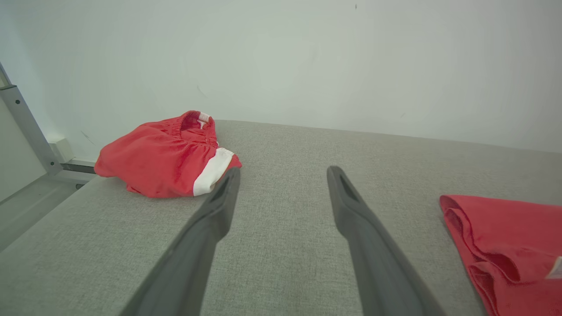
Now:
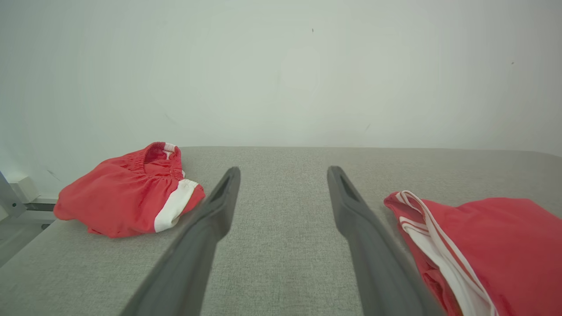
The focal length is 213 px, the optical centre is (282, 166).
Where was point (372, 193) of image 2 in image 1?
[411, 180]
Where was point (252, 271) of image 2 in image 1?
[287, 243]
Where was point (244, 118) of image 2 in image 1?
[275, 96]
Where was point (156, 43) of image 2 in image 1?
[193, 11]
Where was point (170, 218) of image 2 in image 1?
[209, 183]
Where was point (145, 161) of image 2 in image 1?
[181, 128]
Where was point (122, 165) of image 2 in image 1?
[160, 129]
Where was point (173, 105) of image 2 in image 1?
[205, 77]
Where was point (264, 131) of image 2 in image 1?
[294, 110]
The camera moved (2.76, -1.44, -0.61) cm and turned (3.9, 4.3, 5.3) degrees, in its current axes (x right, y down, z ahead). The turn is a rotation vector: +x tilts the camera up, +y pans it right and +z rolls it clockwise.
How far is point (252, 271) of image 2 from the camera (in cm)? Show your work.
Match in image 1: (287, 243)
Lens distortion: small
Corrected for the turn = (287, 243) rotated by (-3.9, -4.3, -5.3) degrees = (279, 260)
Shift in x = 279 - 252 = 27 px
Pixels from centre = 279 - 282 = -3 px
Depth = (focal length * move right - pixels from centre * move ahead) / shift = (213 * 2.76 - (-3) * (-0.61)) / 27 = (587.88 - 1.83) / 27 = 586.05 / 27 = 21.7 cm
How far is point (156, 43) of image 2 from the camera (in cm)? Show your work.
Match in image 1: (193, 11)
Lens distortion: small
Corrected for the turn = (193, 11) rotated by (-3.9, -4.3, -5.3) degrees = (165, 36)
Shift in x = 165 - 156 = 9 px, too small to triangulate
Estimated depth ~ 52.3 cm
